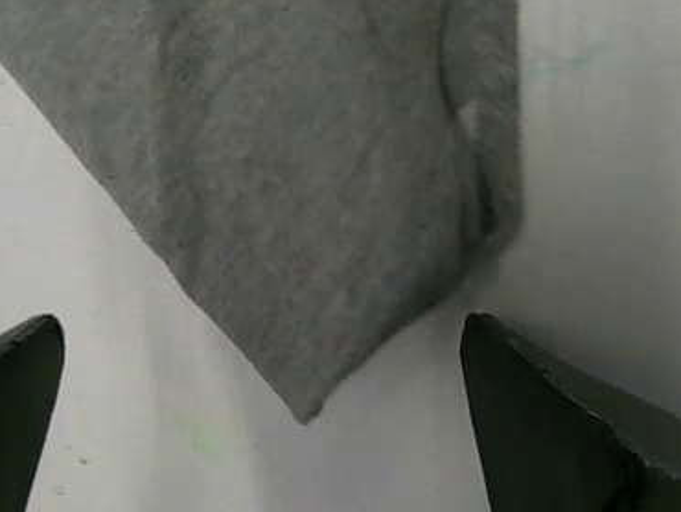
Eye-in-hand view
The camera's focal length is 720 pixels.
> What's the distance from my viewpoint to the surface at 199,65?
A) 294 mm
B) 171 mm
B
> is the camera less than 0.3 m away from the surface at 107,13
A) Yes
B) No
A
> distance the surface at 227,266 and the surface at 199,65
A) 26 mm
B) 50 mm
B
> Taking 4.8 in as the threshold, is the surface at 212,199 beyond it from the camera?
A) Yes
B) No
A
